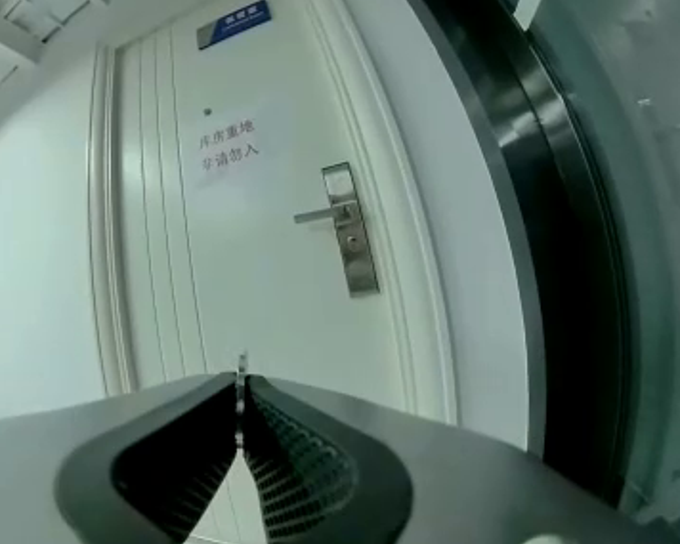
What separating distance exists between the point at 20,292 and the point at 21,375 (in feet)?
1.372

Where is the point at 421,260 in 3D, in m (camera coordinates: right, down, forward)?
(0.183, -0.024, 0.667)

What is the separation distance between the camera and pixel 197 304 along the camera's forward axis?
767 mm

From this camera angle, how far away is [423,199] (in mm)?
673

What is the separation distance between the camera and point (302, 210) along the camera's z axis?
2.415 feet

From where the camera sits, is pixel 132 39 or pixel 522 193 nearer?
pixel 522 193

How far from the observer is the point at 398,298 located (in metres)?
0.691

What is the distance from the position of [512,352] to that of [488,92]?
582mm

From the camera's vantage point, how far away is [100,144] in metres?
0.762

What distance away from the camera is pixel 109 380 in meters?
0.747

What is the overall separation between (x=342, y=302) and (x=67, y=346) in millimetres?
1043

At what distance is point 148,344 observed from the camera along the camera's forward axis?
2.569ft

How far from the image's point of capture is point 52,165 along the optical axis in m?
0.791

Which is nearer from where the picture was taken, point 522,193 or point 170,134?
point 522,193

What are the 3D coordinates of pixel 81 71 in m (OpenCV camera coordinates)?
(-1.149, -0.934, 0.780)

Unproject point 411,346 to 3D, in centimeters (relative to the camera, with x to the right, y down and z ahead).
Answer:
(16.7, 17.1, 68.4)

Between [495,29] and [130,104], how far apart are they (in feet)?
3.994

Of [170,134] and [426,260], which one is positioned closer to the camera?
[426,260]

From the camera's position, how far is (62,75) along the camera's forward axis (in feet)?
2.616

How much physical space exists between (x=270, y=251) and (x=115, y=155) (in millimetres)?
722

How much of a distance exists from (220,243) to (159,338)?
0.373 meters
